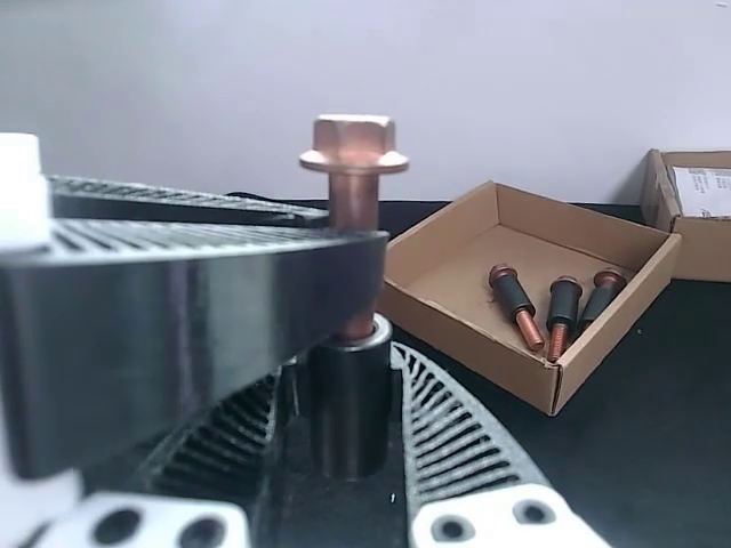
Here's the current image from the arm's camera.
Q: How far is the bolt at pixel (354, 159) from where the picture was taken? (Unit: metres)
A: Roughly 0.10 metres from the viewpoint.
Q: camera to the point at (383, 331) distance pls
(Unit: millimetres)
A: Somewhere near 118 millimetres.
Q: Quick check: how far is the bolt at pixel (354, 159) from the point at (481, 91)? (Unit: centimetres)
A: About 38 centimetres apart.
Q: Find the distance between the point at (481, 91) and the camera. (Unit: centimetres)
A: Roughly 44 centimetres from the viewpoint.
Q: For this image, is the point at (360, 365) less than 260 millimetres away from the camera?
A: yes
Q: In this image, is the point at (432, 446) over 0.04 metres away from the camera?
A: yes
